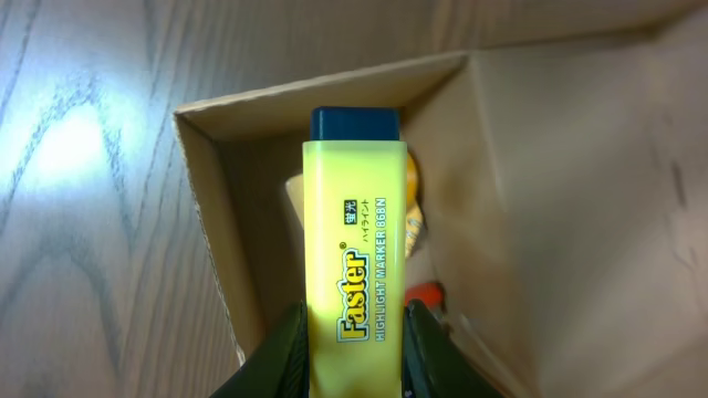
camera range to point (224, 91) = 24cm
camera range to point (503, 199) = 17cm
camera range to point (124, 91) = 23cm
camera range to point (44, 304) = 22cm
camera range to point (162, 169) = 23cm
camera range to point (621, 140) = 19cm
